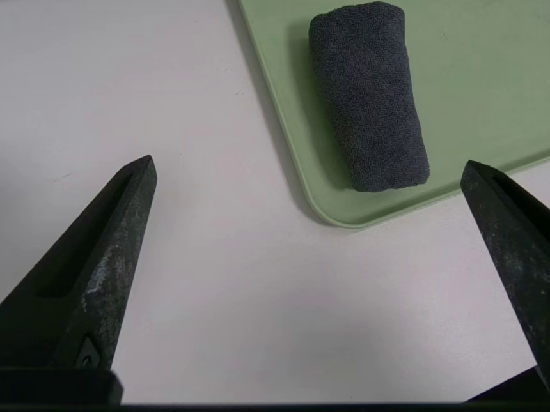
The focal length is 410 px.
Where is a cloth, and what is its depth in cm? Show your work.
Pixel: (368, 96)
Endpoints: (352, 5), (382, 191)
Size in pixels = sqrt((382 - 352)**2 + (191 - 5)**2) = 188 px
Physical size ~ 12.6 cm
Depth = focal length * physical size / size in pixels = 410 * 12.6 / 188 = 27.5 cm
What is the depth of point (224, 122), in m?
0.291
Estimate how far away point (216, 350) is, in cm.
26.5
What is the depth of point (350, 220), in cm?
29.4
